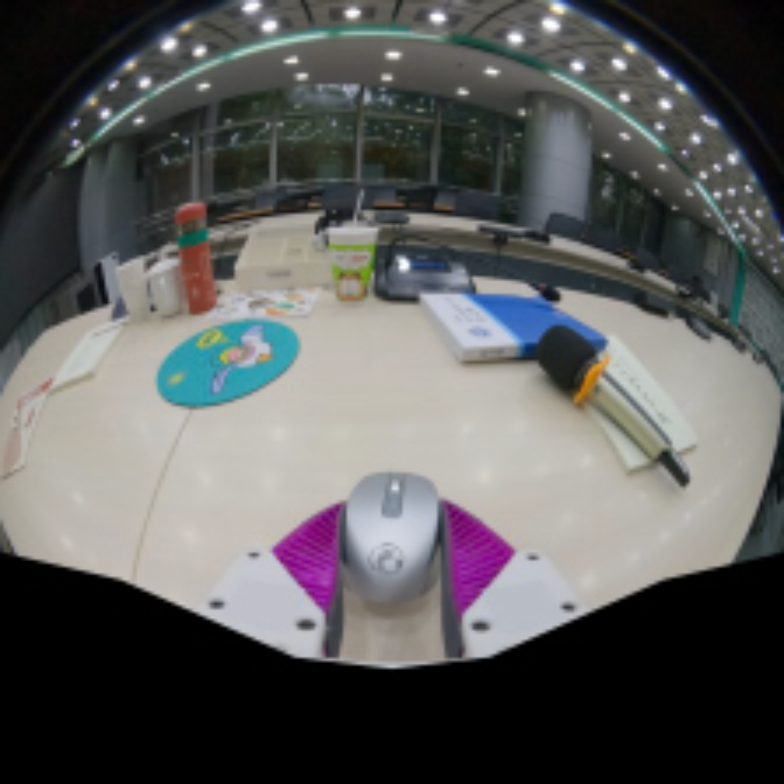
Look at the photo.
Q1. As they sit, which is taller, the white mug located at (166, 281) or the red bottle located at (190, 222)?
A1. the red bottle

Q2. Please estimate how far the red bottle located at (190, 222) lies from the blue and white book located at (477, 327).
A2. 0.538 metres

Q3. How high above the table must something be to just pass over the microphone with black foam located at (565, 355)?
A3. 0.069 metres

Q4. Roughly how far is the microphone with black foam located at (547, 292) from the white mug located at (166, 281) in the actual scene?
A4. 0.760 metres

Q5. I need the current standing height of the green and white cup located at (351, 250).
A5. 0.133 metres

